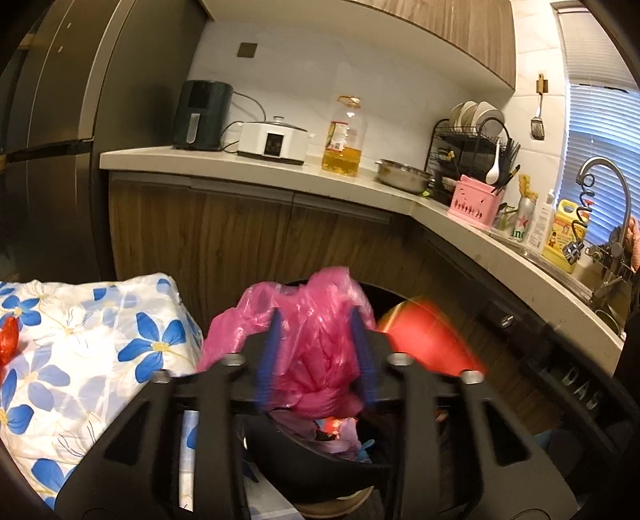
Based on this photo, what's the distance between the spot at (408,61) and the spot at (331,260)? Answer in cm. Tell me briefly. Answer: I'd say 115.1 centimetres.
From the camera, how far is the spot at (331,260)? Answer in cm. Tell me briefly. Answer: It's roughly 72.8 centimetres from the lens.
Please report the distance between the lens and the spot at (343,239). Answer in cm. Tell me briefly. Answer: I'd say 70.4 centimetres.
does the spot at (408,61) sit further than 60 centimetres away from the lens Answer: yes
How far away from the viewer does the spot at (273,54) sit? Answer in cm. Tell me briefly. Answer: Roughly 86.8 centimetres from the viewpoint.
Could you estimate how far the spot at (422,229) is from the camera? Answer in cm. Tell me briefly. Answer: That's 63.5 centimetres.
